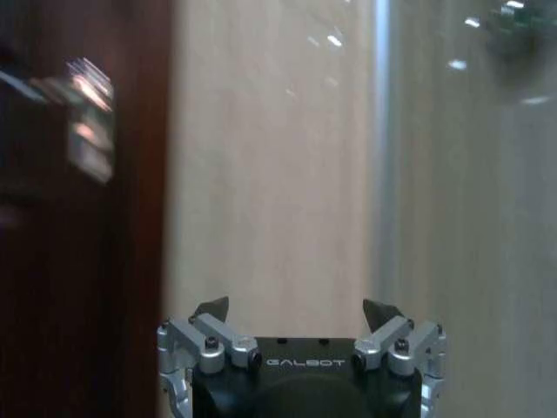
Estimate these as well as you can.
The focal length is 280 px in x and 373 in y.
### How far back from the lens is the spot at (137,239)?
544mm

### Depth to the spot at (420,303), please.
730mm

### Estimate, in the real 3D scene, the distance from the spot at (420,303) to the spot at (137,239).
678mm

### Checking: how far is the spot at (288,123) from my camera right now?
611mm

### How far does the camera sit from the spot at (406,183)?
749mm

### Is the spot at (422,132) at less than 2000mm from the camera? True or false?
true

